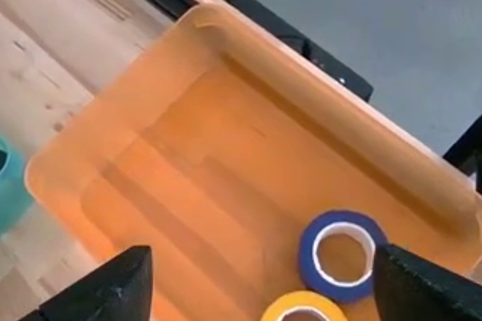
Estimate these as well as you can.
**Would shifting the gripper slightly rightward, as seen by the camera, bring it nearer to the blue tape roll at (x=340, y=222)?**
yes

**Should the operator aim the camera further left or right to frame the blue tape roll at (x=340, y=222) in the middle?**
right

